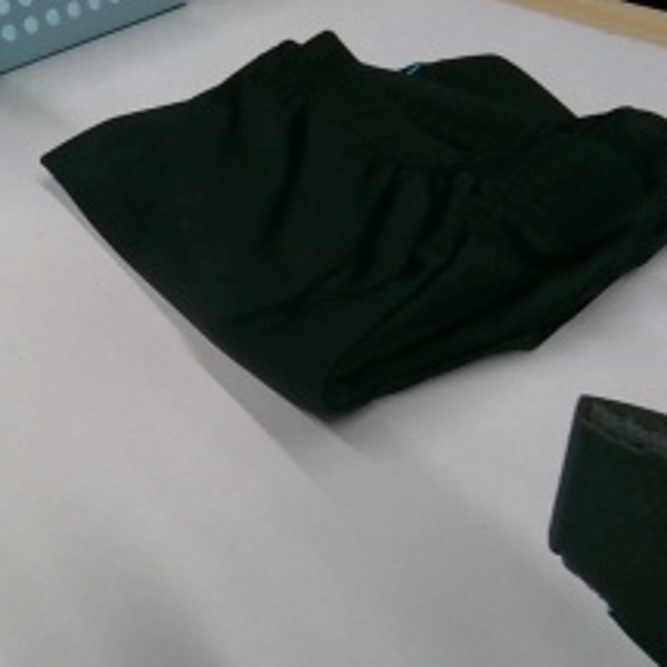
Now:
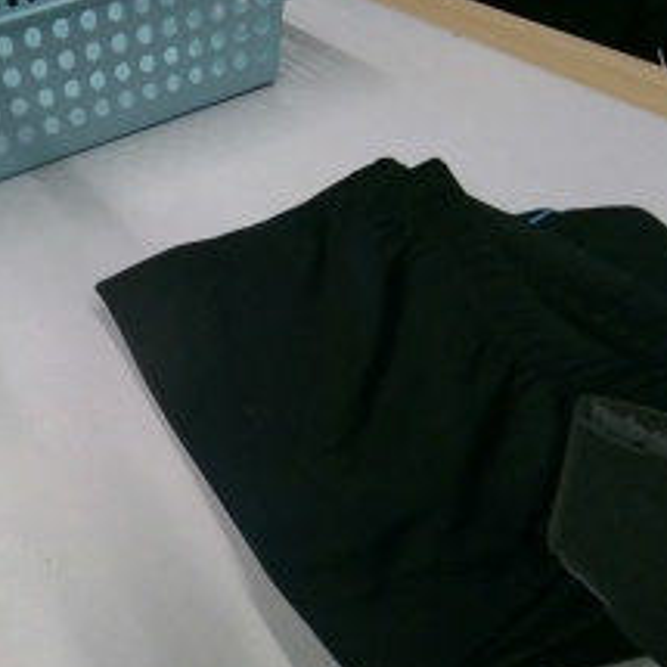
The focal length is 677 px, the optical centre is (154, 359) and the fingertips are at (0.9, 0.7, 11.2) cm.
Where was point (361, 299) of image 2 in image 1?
[271, 142]
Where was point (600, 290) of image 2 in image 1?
[463, 113]
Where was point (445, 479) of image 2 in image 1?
[345, 249]
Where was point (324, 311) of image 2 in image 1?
[241, 154]
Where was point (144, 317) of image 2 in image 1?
[85, 176]
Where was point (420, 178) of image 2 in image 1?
[315, 48]
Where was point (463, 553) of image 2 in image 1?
[358, 287]
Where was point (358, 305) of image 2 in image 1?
[269, 146]
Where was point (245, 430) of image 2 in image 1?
[180, 242]
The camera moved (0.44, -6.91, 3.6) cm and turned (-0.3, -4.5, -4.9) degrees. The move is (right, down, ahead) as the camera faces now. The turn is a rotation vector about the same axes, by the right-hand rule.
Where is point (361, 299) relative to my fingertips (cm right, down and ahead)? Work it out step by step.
Same point in image 1: (271, 142)
Lens distortion: small
Corrected for the turn = (271, 142) rotated by (0.3, 4.5, 4.9) degrees = (346, 147)
Parallax in y = 147 - 299 = -152 px
Pixels from centre = 147 - 359 = -212 px
Depth = (focal length * move down - pixels from centre * move ahead) / parallax = (677 * (-6.91) - (-212) * 3.6) / (-152) = (-4678.07 - (-763.2)) / (-152) = -3914.87 / (-152) = 25.8 cm
Right of the camera = (x - centre x) * depth / focal length = (361 - 154) * 25.8 / 677 = 7.9 cm
Down from the camera = (y - centre y) * depth / focal length = (299 - 359) * 25.8 / 677 = -2.3 cm
From the fingertips = (right, down, depth) - fingertips = (7.9, -2.3, 25.8) - (0.9, 0.7, 11.2) = (7.0, -3.0, 14.6) cm
Is that point where the fingertips would close? no
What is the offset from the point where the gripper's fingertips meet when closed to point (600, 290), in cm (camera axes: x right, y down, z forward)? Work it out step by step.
Same point in image 1: (463, 113)
Lens distortion: small
Corrected for the turn = (463, 113) rotated by (0.3, 4.5, 4.9) degrees = (552, 129)
Parallax in y = 129 - 290 = -161 px
Pixels from centre = 129 - 359 = -230 px
Depth = (focal length * move down - pixels from centre * move ahead) / parallax = (677 * (-6.91) - (-230) * 3.6) / (-161) = (-4678.07 - (-828)) / (-161) = -3850.07 / (-161) = 23.9 cm
Right of the camera: about 15.9 cm
Down from the camera: about -2.5 cm
From the fingertips = (right, down, depth) - fingertips = (15.9, -2.5, 23.9) - (0.9, 0.7, 11.2) = (15.0, -3.2, 12.7) cm
Is that point where the fingertips would close? no
